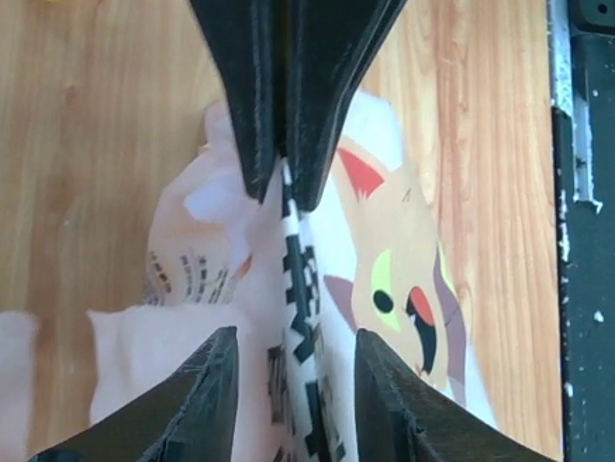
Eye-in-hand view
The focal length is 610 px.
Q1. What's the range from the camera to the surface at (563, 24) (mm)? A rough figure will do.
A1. I'd estimate 366mm.

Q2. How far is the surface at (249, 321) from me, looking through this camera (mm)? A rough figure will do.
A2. Looks like 155mm.

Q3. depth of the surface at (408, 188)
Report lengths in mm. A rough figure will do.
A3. Somewhere near 214mm.

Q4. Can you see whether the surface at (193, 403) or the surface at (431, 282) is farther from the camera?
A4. the surface at (431, 282)

